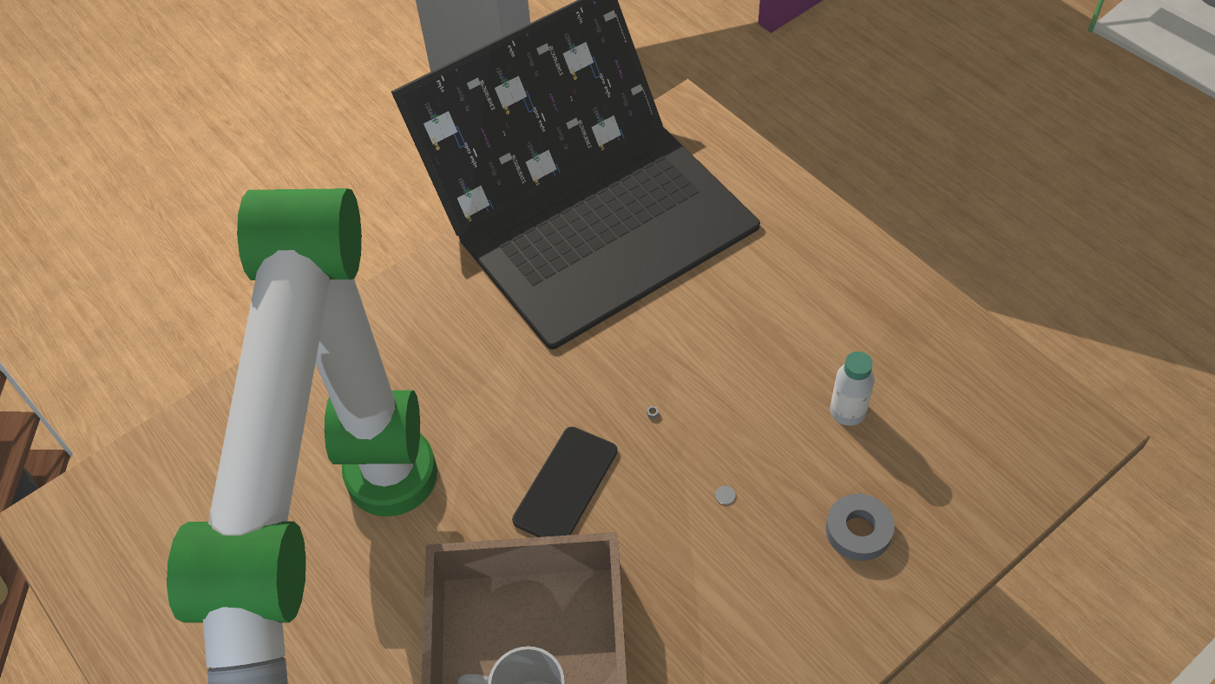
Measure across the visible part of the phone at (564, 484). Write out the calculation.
True span ~ 6.7 cm
Endpoints: (540, 471), (590, 499)
Span in pixels = sqrt((590 - 540)**2 + (499 - 471)**2) = 57 px
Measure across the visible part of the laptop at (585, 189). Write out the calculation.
True span ~ 37.7 cm
Endpoints: (497, 40), (647, 294)
Span in pixels = sqrt((647 - 497)**2 + (294 - 40)**2) = 295 px
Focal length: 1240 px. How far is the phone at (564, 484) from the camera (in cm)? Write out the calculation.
Depth = focal length * true span / span in pixels = 1240 * 6.7 / 57 = 145.8 cm
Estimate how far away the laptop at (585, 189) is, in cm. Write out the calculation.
Depth = focal length * true span / span in pixels = 1240 * 37.7 / 295 = 158.5 cm
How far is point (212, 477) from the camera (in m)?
1.430
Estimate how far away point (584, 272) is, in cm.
156.6
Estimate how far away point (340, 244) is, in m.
1.032
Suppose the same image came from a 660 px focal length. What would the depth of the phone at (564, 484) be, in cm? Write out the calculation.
Depth = focal length * true span / span in pixels = 660 * 6.7 / 57 = 77.6 cm
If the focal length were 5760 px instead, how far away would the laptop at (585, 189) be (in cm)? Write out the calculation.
Depth = focal length * true span / span in pixels = 5760 * 37.7 / 295 = 736.1 cm
